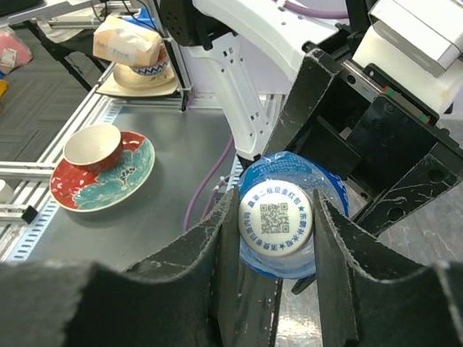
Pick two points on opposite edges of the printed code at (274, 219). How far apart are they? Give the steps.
Real span ≈ 1.0 cm
Edge pixels: (273, 205), (275, 233)
Span in the image = √((275 − 273)² + (233 − 205)²) = 28 px
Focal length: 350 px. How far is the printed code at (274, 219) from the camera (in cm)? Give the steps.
Depth = focal length × real span / span in the image = 350 × 1.0 / 28 = 12.5 cm
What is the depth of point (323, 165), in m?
0.248
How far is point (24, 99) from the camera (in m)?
2.325
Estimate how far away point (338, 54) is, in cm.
30.6
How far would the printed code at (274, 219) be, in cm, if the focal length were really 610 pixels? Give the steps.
Depth = focal length × real span / span in the image = 610 × 1.0 / 28 = 21.8 cm
